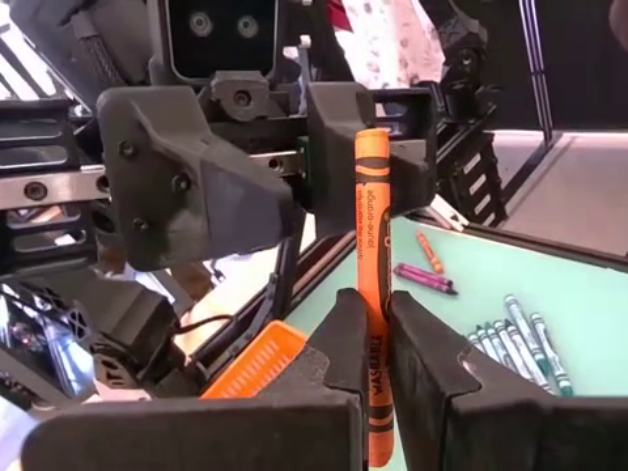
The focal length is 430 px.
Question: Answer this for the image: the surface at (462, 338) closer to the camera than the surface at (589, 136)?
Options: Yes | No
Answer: Yes

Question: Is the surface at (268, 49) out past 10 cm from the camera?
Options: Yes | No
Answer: Yes

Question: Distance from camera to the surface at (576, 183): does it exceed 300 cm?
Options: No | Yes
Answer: No

